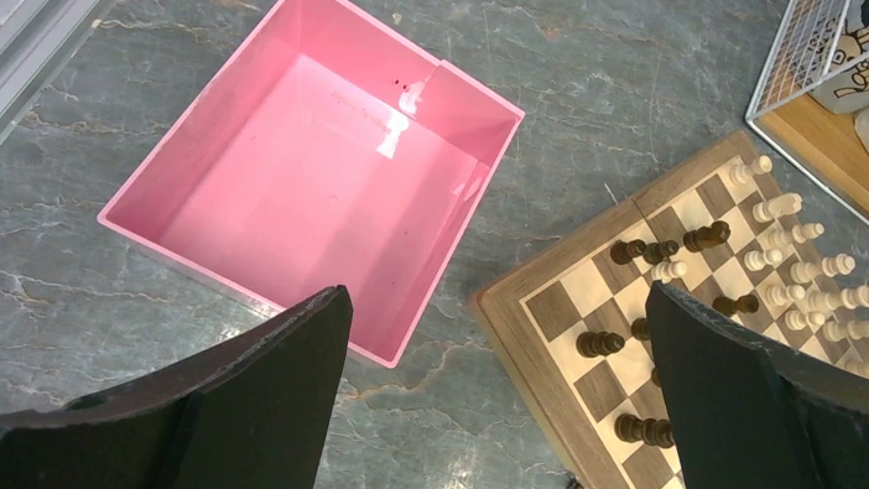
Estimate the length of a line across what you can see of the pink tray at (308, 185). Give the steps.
Actual size ≈ 16.7 cm
Opposite edges: (241, 300), (396, 33)
Size in pixels = √((396 − 241)² + (300 − 33)²) = 309 px
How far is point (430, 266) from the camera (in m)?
0.33
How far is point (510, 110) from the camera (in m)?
0.32
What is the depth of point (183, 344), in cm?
29.6
